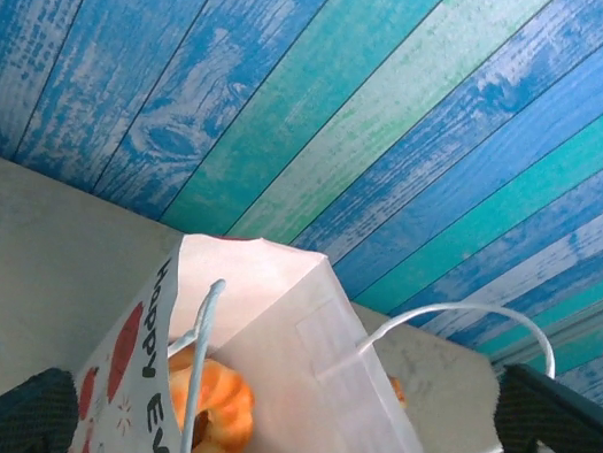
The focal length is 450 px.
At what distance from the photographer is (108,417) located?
0.803ft

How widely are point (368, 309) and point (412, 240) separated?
0.165m

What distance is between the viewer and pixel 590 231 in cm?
76.1

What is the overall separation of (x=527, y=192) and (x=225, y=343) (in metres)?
0.518

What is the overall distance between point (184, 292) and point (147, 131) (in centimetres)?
30.2

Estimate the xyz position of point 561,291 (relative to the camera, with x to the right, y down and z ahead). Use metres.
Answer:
(0.503, 0.126, 0.884)

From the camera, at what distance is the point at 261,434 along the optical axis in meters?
0.349

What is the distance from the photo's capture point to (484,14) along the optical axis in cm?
47.8

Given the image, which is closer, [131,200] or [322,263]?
[322,263]

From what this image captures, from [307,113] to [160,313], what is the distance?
372mm

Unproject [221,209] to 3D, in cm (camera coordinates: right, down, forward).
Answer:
(-11.3, -2.3, 62.3)

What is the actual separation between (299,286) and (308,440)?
0.108m

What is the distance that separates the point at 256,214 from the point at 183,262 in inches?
15.20

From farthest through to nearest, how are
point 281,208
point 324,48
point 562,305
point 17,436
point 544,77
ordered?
point 562,305
point 281,208
point 544,77
point 324,48
point 17,436

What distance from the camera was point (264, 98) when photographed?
1.684 feet

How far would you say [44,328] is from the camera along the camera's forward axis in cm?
41.5

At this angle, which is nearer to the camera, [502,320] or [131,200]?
[131,200]

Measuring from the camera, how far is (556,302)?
91.4 centimetres

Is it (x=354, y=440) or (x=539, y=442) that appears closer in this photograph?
(x=539, y=442)

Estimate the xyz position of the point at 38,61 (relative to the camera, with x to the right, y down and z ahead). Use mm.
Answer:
(-268, -168, 444)

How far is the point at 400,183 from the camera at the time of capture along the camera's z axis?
0.636 m

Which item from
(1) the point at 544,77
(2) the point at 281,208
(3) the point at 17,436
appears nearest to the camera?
(3) the point at 17,436

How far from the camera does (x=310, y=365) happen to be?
0.314 meters
